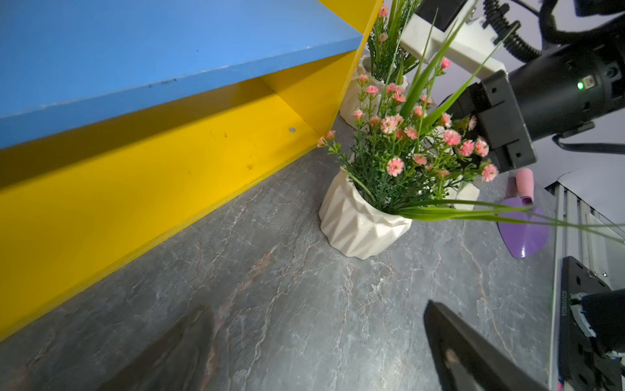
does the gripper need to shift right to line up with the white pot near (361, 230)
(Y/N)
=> Y.
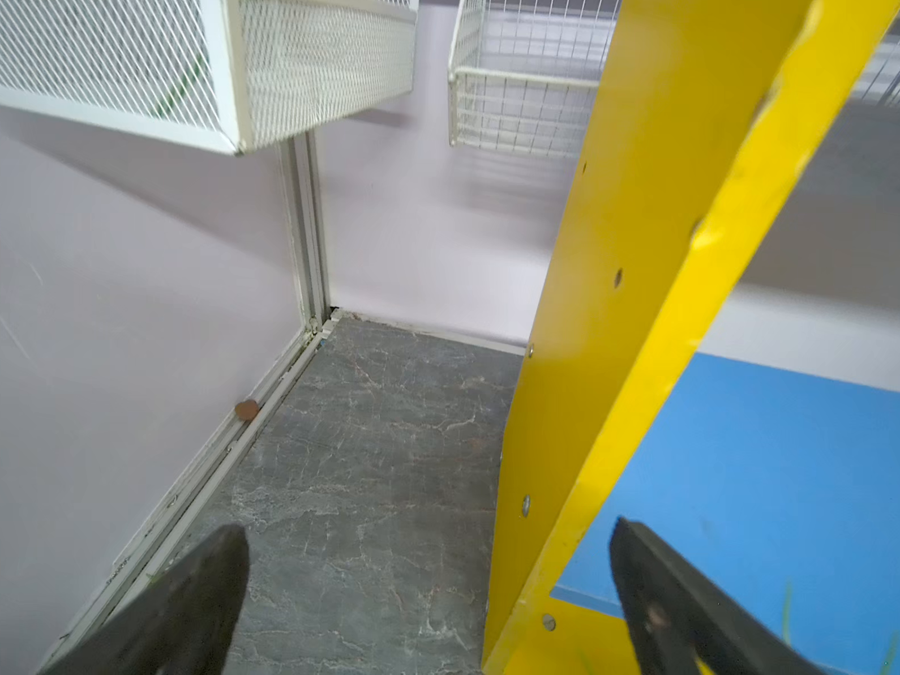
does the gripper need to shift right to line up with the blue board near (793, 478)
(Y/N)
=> Y.
